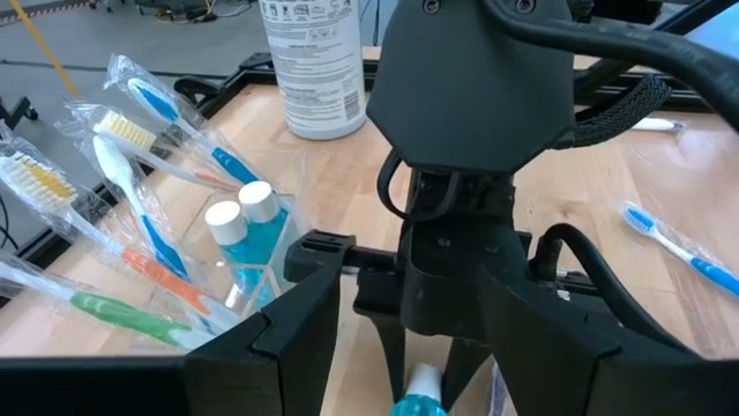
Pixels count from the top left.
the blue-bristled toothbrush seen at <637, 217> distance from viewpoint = 329 millimetres
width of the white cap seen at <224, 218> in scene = 21 millimetres
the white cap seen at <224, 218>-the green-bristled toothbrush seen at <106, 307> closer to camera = The green-bristled toothbrush
